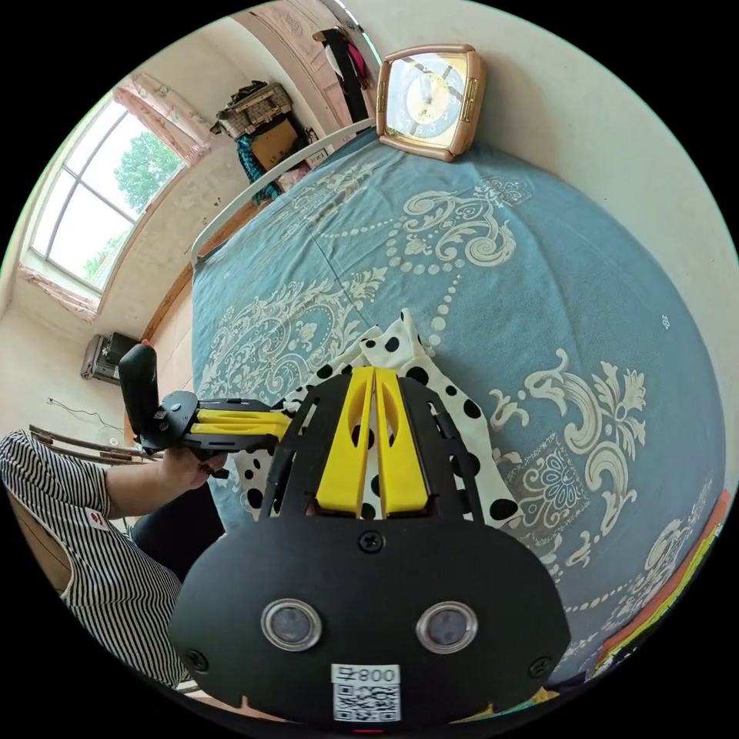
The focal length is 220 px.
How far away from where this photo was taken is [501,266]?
0.968 feet

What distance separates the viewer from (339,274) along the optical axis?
16.11 inches

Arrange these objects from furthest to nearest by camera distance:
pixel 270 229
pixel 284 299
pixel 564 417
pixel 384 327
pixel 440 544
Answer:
pixel 270 229 > pixel 284 299 > pixel 384 327 > pixel 564 417 > pixel 440 544

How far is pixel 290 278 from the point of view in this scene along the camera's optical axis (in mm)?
461

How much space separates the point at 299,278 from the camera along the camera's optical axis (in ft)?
1.47

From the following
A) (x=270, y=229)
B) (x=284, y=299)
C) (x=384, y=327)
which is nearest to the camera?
(x=384, y=327)

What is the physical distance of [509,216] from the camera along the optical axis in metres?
0.30

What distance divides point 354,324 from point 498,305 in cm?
23.6

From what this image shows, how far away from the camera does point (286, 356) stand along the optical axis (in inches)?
15.66

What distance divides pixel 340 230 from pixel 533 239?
0.42 m

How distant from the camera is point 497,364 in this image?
26.9 centimetres

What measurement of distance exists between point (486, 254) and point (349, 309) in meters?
0.26

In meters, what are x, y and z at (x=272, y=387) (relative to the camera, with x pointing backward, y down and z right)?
(-0.389, 0.020, -0.193)

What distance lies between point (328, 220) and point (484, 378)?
535 millimetres

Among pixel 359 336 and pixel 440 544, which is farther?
pixel 359 336

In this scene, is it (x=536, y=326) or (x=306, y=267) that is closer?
(x=536, y=326)

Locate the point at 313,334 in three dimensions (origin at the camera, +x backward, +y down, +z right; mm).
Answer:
(-390, -80, -110)

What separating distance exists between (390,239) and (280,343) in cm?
30.9

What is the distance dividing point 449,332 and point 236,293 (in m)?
0.59

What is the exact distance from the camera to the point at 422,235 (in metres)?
0.37

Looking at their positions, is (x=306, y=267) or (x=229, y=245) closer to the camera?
(x=306, y=267)

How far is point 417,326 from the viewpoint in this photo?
324 millimetres

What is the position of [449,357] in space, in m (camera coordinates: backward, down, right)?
(-0.295, -0.028, 0.110)
